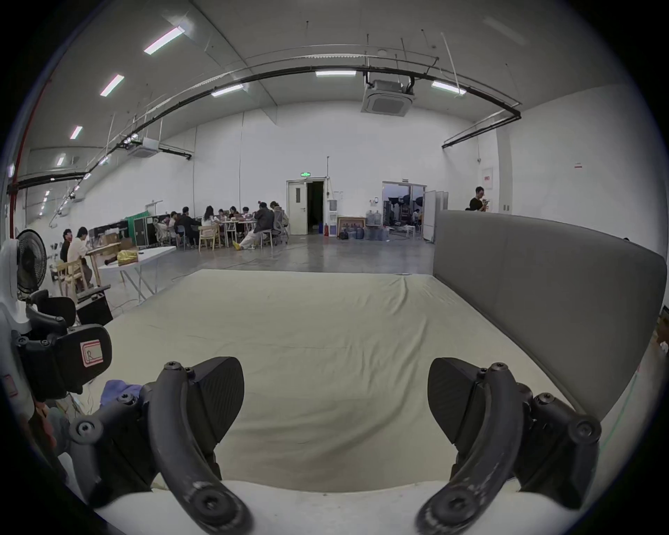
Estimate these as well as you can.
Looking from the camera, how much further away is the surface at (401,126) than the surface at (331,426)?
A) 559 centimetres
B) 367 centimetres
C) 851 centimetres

A

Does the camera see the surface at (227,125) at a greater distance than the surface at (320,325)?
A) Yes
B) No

A

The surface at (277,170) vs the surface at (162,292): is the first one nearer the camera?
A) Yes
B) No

B

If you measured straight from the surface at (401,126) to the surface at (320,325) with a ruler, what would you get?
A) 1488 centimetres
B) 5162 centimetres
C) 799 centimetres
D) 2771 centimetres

C

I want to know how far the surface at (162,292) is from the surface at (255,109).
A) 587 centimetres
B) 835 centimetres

B

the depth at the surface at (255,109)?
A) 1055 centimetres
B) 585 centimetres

B

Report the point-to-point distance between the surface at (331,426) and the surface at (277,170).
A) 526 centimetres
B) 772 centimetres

B

